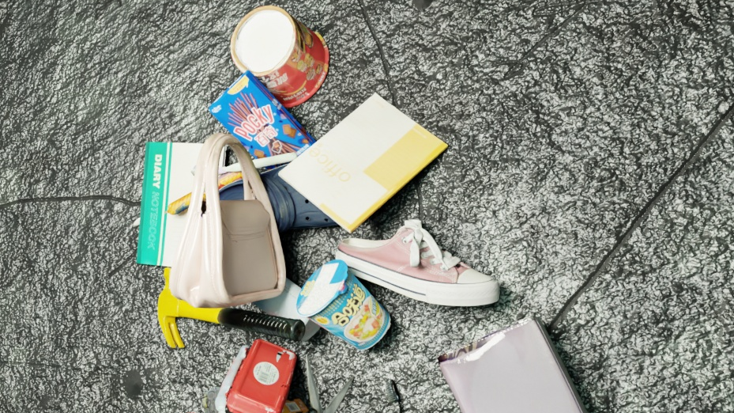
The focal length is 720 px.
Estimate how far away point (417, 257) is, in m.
0.96
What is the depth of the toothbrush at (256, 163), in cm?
113.0
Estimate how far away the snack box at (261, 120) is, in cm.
110.8
